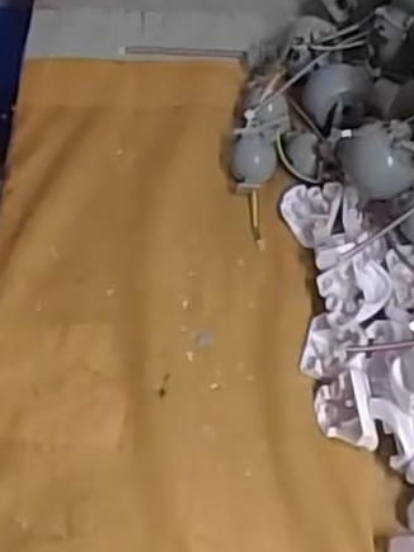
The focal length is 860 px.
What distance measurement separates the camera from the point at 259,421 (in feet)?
1.302

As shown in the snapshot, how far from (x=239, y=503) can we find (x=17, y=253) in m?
0.172

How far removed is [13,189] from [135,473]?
0.577 feet

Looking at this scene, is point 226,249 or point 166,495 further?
point 226,249

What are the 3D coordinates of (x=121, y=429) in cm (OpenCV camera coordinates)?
(-3.8, 6.8, 39.9)

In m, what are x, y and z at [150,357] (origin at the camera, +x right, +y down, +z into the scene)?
(-0.026, 0.037, 0.413)

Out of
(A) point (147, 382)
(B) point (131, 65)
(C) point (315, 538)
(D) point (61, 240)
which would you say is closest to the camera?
(C) point (315, 538)

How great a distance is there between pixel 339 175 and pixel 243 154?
5.3 cm

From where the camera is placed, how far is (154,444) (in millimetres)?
393

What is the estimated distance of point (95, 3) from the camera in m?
0.553

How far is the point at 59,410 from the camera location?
0.404 metres

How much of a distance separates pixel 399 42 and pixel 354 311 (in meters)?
0.158

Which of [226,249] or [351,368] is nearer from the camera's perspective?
[351,368]

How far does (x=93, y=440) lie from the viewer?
1.300ft

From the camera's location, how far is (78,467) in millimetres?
389

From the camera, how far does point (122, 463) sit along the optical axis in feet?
1.280

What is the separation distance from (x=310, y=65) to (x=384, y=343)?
0.561 feet

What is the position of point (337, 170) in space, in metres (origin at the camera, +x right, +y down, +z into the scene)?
(0.068, -0.055, 0.443)

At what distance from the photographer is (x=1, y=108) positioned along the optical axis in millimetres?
855

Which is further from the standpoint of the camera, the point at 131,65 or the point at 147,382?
the point at 131,65

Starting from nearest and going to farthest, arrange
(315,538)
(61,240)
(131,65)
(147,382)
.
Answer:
(315,538), (147,382), (61,240), (131,65)

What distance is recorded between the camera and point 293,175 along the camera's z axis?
457 millimetres
